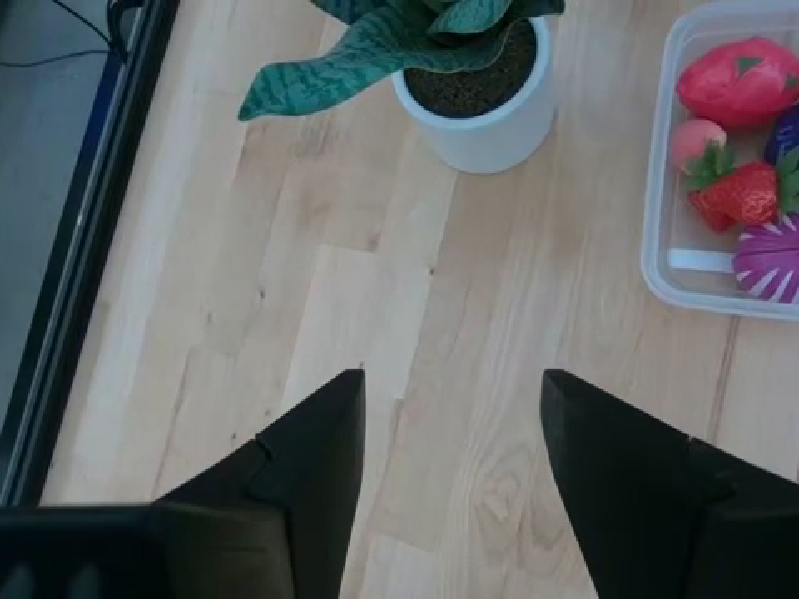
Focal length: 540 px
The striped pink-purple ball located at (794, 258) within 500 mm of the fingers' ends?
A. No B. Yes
B. Yes
